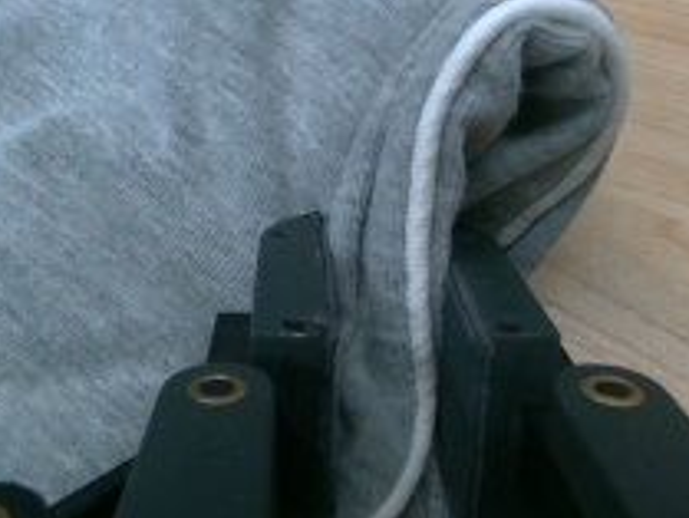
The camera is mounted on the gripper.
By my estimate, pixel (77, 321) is 86 mm from the camera.
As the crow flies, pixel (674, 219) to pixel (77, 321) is 96 mm.
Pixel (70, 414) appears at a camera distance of 83 mm.
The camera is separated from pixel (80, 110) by 94 mm.
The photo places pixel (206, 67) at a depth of 95 mm.
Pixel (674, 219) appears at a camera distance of 123 mm.
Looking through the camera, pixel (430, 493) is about 78 mm away.
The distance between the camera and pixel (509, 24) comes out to 77 mm.
